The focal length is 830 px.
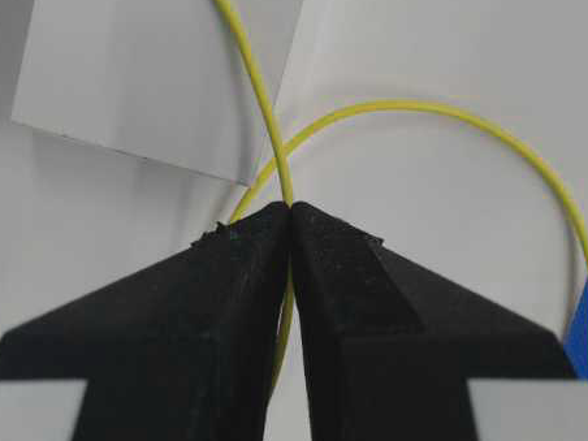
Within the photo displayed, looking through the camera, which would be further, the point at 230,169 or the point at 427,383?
the point at 230,169

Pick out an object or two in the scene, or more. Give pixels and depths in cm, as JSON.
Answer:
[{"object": "yellow solder", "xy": [247, 57], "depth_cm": 17.0}]

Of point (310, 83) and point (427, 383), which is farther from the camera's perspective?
point (310, 83)

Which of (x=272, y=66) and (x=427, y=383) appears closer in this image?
(x=427, y=383)

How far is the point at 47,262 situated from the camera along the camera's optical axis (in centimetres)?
20.2

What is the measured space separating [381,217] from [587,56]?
2.53 inches

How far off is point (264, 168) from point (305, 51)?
0.03 metres

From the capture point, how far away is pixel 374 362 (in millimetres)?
75

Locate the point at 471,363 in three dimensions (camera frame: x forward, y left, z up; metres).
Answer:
(0.074, -0.016, -0.013)

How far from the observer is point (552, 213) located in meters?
0.21

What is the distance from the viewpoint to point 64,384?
0.232 ft

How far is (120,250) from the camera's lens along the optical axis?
20.3 centimetres

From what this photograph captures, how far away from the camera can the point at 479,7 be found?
0.20 m

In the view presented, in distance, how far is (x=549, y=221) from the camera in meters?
0.21

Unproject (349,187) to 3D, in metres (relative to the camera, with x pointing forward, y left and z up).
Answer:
(0.205, -0.014, 0.008)

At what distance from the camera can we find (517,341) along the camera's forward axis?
7.7cm

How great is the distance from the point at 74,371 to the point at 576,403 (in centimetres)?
4.3

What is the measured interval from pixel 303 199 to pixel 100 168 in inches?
1.97
